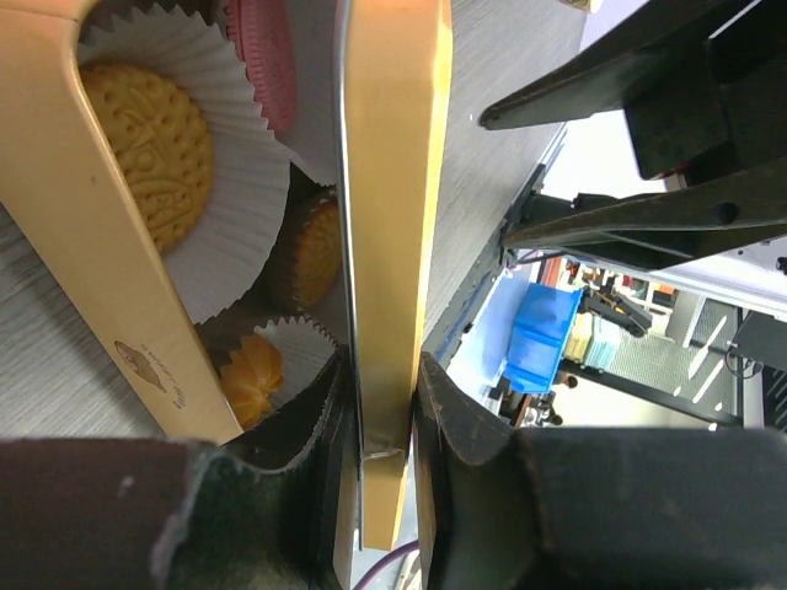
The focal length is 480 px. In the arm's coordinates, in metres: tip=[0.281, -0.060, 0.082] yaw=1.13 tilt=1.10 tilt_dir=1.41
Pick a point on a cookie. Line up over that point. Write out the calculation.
Cookie: pixel (154, 125)
Where the gripper would land: (208, 292)
Error right in the picture ≈ -0.006 m
Error up in the picture ≈ 0.062 m
Picture right, in the arm's axes = (cos(yaw), sin(yaw)) = (cos(1.13), sin(1.13)) = (0.427, 0.904)
Picture up, in the arm's axes = (-sin(yaw), cos(yaw)) = (-0.904, 0.427)
Move = error right × picture right + error up × picture up = -0.006 × (0.427, 0.904) + 0.062 × (-0.904, 0.427) = (-0.059, 0.021) m
Target = tip + move = (0.281, -0.060) + (-0.059, 0.021) = (0.222, -0.039) m
Distance to move = √((-0.059)² + 0.021²) = 0.063 m
Lined up before moving (within 0.02 m)? 0.063 ≥ 0.02, so no
